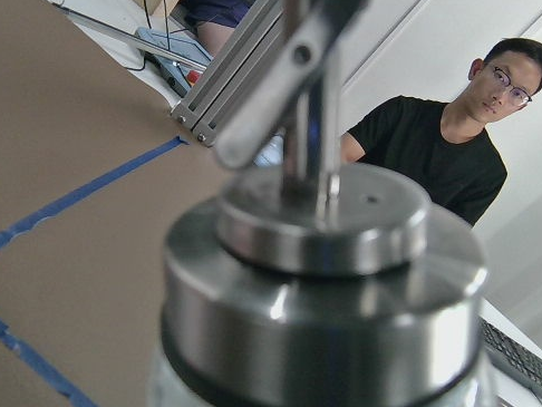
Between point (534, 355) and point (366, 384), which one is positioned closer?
point (366, 384)

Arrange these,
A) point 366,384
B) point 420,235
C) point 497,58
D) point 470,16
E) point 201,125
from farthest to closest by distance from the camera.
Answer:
point 470,16
point 497,58
point 201,125
point 420,235
point 366,384

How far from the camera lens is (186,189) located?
21.03 inches

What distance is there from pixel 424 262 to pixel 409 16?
2.355 m

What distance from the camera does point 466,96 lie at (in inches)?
61.07

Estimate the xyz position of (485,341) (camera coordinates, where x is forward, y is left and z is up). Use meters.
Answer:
(1.070, -0.435, -0.281)

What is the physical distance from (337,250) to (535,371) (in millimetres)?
1180

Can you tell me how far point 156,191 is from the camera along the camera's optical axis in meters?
0.492

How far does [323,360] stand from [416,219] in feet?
0.182

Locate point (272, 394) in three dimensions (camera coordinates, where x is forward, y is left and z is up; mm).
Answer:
(150, 0, -55)

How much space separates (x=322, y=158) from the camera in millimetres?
169

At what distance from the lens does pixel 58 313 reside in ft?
1.045

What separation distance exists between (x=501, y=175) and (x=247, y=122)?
5.250 feet

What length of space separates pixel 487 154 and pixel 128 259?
144.4 cm

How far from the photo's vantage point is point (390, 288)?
0.518ft

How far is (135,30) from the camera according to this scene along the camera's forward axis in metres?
1.015

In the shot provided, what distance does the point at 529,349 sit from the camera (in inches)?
50.28

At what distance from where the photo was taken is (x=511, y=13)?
2215 millimetres

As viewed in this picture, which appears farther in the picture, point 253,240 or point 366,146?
point 366,146

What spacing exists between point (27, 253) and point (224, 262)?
226 mm

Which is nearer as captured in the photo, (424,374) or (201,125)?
(424,374)

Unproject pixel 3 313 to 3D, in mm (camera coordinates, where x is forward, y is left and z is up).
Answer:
(293, 154, -64)

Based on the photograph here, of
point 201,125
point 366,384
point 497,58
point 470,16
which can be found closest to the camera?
point 366,384
